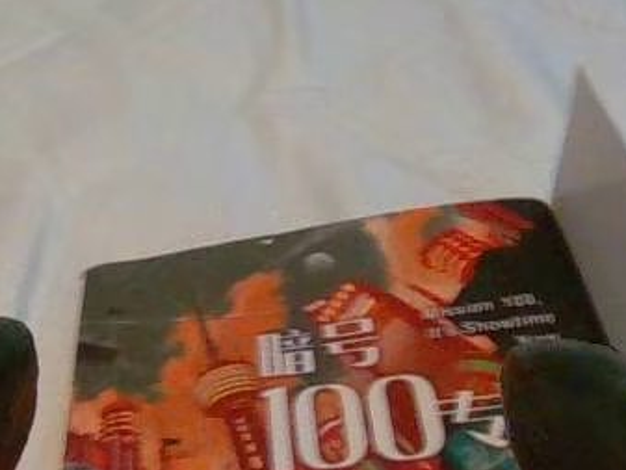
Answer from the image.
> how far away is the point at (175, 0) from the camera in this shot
38 cm
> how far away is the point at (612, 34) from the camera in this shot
33 cm
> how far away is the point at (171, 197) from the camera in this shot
28 cm
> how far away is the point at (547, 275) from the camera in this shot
21 cm
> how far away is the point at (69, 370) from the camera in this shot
22 cm
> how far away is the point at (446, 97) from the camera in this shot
31 cm
